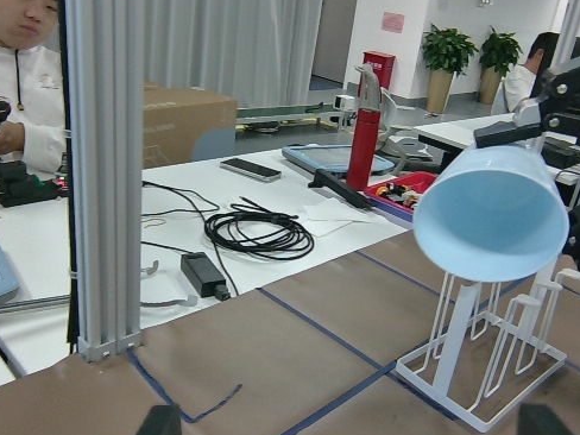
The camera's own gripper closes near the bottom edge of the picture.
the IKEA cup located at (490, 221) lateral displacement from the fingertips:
right 11.1 cm
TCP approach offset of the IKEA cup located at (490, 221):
23.2 cm
